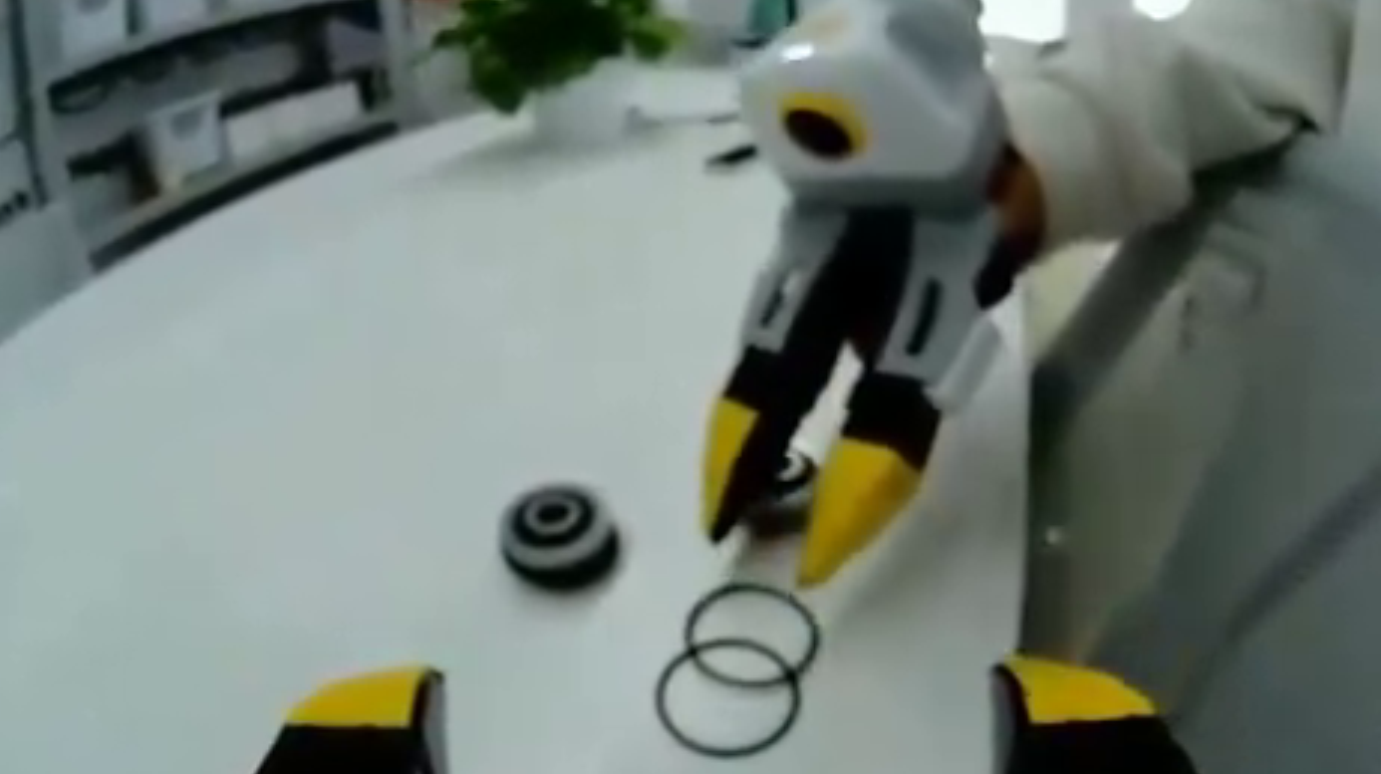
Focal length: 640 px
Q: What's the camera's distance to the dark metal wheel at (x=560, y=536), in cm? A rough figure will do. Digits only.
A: 22
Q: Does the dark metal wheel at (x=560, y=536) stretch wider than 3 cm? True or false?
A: true
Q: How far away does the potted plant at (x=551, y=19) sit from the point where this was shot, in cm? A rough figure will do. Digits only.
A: 73
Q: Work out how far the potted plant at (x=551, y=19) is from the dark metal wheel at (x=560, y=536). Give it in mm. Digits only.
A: 760
